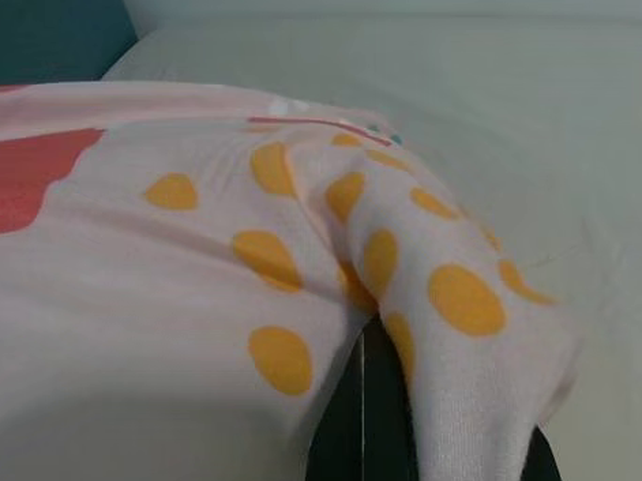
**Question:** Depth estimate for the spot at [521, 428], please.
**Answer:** Roughly 0.066 m.

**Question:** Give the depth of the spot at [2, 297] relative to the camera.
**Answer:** Depth: 0.095 m.

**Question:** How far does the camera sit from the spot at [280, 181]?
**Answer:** Close to 0.131 m.

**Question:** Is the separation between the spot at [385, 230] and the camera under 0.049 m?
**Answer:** no

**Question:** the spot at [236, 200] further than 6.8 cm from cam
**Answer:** yes

